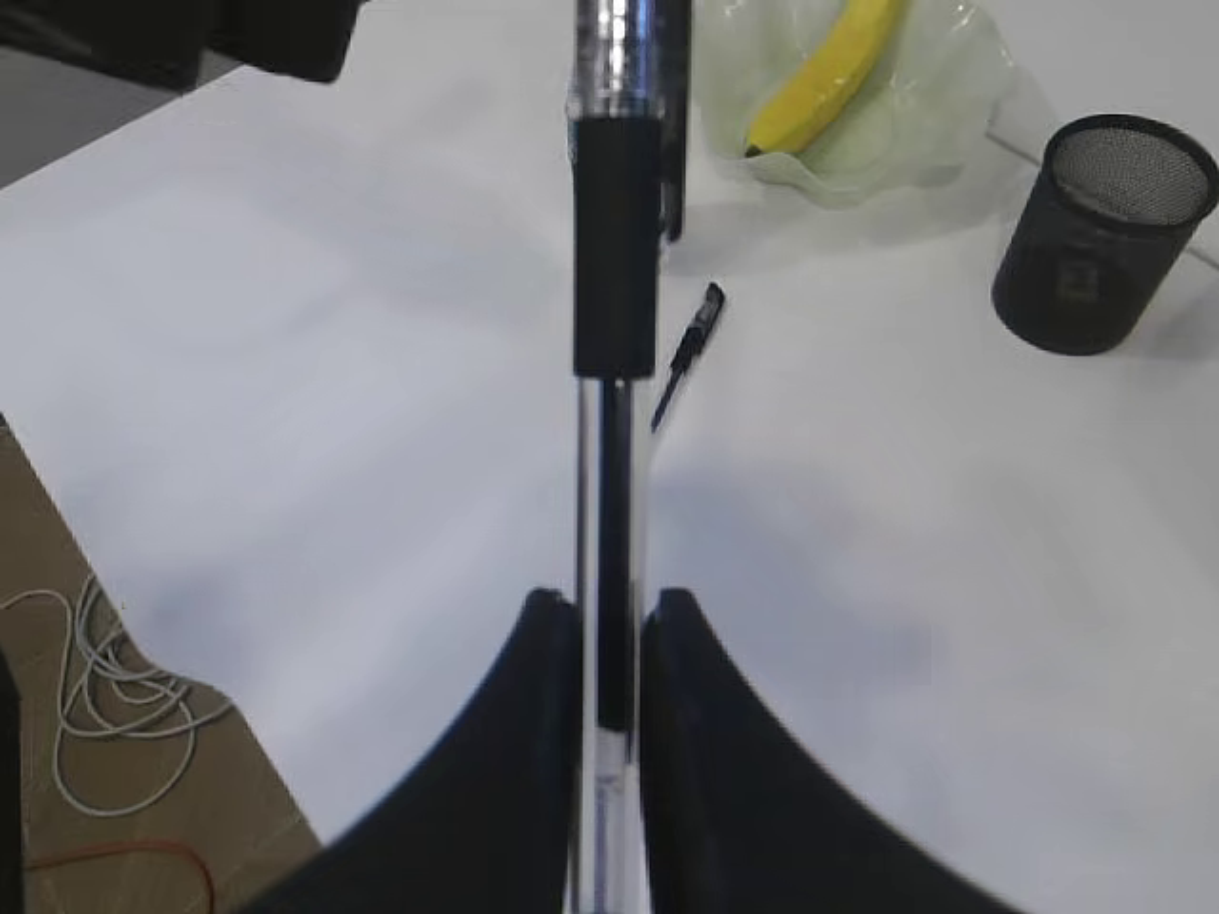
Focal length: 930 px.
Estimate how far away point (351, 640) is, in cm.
47.4
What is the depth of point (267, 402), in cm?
56.4
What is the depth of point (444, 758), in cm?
8.0
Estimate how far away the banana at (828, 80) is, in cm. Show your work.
True span: about 3.9 cm
Opposite edges: (806, 62), (850, 98)
Span in pixels = sqrt((850 - 806)^2 + (98 - 62)^2) = 57 px
Depth = focal length * true span / span in pixels = 930 * 3.9 / 57 = 63.6 cm
